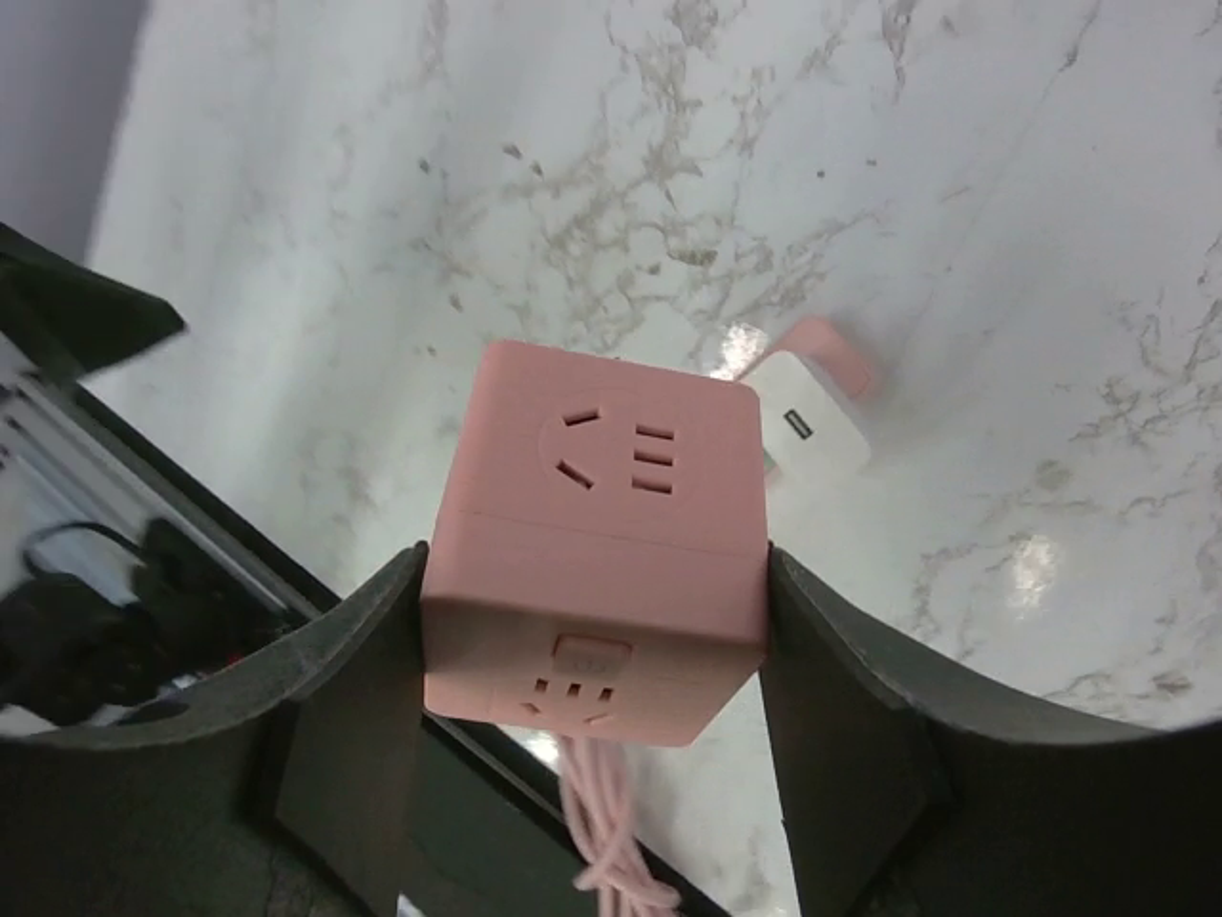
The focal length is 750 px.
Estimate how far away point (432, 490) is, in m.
0.464
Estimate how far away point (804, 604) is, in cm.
11.1
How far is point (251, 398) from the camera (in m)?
0.528
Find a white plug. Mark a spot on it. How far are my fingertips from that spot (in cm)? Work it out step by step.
Where the fingertips would meet: pixel (597, 564), depth ≈ 14.9 cm
White plug: pixel (816, 447), depth ≈ 28.1 cm
Ahead = object depth - fingertip depth = 28.1 - 14.9 = 13.2 cm
Right of the fingertips ≈ 8.0 cm
Down from the fingertips ≈ -2.5 cm
Distance = sqrt(ahead^2 + right^2 + down^2) = sqrt(13.2^2 + 8.0^2 + (-2.5)^2) = 15.6 cm
